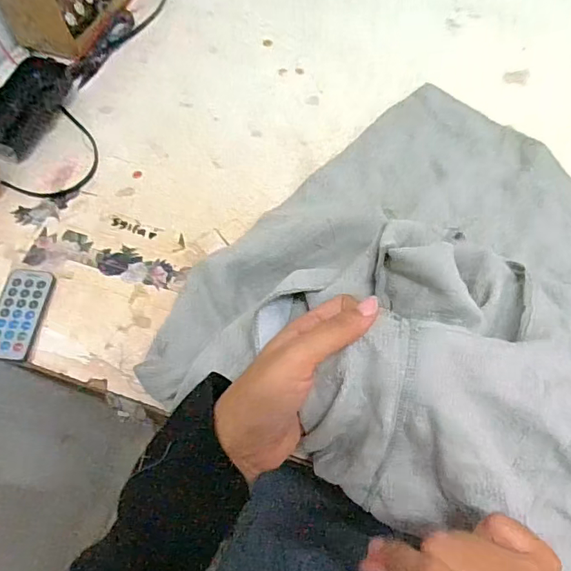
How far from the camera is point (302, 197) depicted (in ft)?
1.503

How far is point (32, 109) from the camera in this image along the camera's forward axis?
1.756 feet

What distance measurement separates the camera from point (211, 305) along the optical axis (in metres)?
0.391

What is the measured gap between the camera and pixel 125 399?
0.386 meters

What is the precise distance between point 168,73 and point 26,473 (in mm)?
618

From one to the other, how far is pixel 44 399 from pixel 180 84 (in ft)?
1.725

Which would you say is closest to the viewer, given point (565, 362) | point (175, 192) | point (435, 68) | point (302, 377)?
point (302, 377)

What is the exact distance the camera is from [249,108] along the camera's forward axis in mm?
536

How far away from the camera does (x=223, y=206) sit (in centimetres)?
47.5

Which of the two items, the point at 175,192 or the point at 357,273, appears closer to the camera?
the point at 357,273

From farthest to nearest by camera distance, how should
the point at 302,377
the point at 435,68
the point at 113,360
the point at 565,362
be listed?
the point at 435,68 > the point at 113,360 > the point at 565,362 > the point at 302,377

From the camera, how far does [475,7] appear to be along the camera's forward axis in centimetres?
59.4

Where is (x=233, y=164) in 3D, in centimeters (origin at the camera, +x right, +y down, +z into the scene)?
(-4.6, -10.6, 49.8)

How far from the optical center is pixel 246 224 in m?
0.466

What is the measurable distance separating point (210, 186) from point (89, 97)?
6.74 inches

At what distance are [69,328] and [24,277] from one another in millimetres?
62

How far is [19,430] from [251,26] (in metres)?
0.638

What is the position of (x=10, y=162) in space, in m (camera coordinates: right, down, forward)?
(-0.247, -0.102, 0.496)

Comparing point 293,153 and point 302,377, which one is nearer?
point 302,377

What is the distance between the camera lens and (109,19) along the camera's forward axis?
0.607m

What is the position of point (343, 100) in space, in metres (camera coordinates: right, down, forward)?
(0.063, -0.179, 0.540)

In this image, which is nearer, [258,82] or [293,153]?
[293,153]
